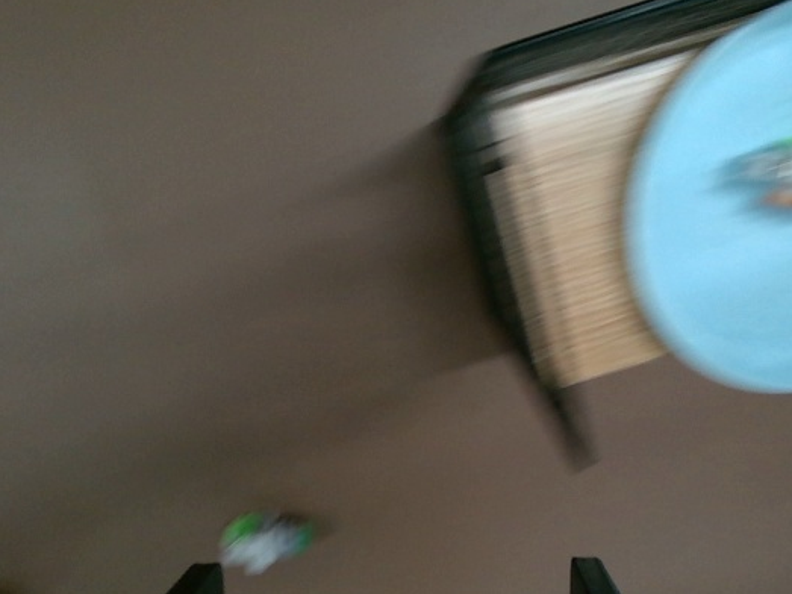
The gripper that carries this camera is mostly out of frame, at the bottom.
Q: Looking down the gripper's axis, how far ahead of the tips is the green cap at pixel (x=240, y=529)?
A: roughly 0.317 meters
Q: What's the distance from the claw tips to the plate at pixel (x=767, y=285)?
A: roughly 0.240 meters
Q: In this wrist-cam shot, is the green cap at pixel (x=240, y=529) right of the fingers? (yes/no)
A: no
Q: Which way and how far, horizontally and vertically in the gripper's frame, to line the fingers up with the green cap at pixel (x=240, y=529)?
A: left: 0.156 meters, then down: 0.115 meters
